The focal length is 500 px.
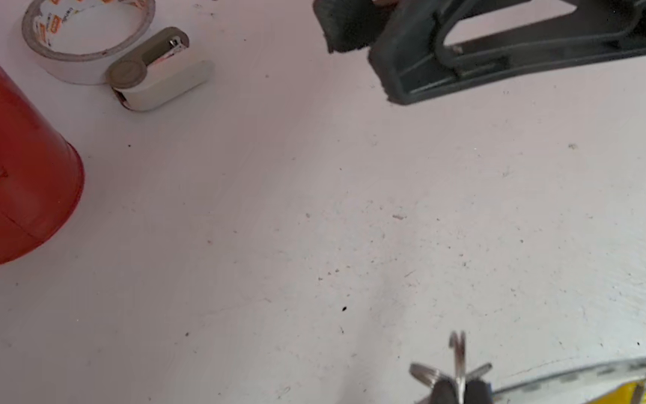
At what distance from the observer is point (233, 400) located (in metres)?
0.32

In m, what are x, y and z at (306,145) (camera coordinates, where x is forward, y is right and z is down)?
(0.391, -0.009, -0.041)

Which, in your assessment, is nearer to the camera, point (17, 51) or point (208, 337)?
point (208, 337)

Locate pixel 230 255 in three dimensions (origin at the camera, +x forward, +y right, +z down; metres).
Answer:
(0.361, -0.054, 0.030)

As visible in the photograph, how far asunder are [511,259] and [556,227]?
0.04m

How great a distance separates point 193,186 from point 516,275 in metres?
0.23

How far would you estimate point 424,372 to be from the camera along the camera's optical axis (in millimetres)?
311

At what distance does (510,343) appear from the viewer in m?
0.31

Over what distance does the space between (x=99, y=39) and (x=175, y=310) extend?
229 mm

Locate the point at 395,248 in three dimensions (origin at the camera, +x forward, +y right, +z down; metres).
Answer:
(0.349, 0.052, 0.028)

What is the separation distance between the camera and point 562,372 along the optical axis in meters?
0.30

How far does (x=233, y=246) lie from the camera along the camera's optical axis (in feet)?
1.19

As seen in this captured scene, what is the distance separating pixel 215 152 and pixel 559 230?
255 millimetres

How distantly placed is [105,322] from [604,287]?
1.029 feet

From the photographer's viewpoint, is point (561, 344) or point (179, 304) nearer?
point (561, 344)

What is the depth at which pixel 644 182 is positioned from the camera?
1.140ft

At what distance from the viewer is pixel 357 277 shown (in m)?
0.34

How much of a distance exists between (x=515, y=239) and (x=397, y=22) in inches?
10.84

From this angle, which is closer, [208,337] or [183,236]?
[208,337]

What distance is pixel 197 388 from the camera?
1.081 ft

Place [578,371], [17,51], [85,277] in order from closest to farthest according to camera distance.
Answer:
[578,371]
[85,277]
[17,51]

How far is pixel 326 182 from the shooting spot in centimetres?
37.7

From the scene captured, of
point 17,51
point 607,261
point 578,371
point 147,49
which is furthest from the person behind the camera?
point 17,51
